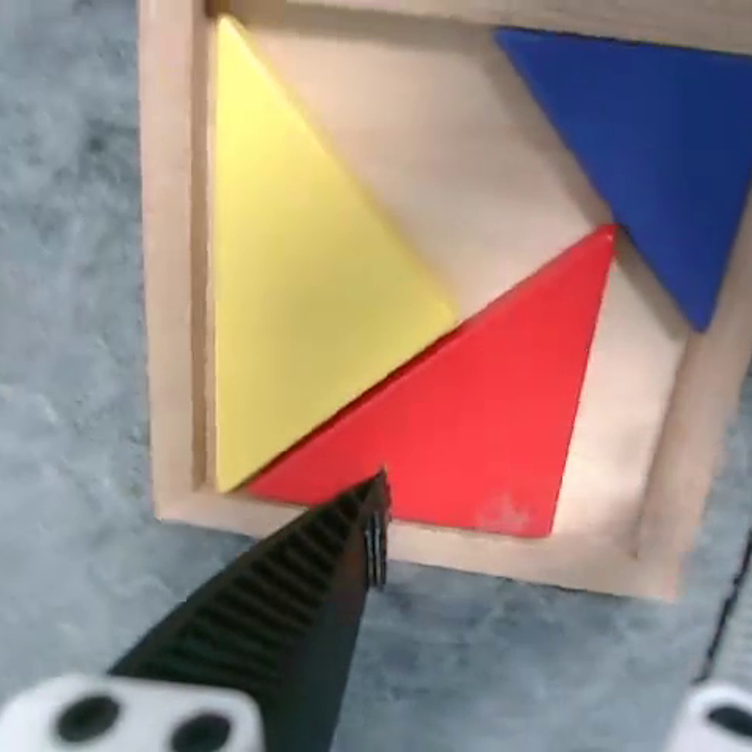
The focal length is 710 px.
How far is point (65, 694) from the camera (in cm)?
7.3
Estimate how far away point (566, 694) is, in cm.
18.7
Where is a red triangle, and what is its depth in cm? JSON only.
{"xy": [469, 426], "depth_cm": 15.5}
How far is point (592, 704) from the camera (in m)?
0.187
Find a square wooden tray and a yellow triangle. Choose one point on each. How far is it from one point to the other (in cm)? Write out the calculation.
Square wooden tray: pixel (647, 445), depth ≈ 15.6 cm
Yellow triangle: pixel (326, 301), depth ≈ 14.6 cm
Difference in the image plane ≈ 7.6 cm
Depth difference = 15.6 - 14.6 = 1.0 cm
Total distance = √(difference in the image plane² + depth difference²) = √(7.6² + 1.0²) = 7.7 cm
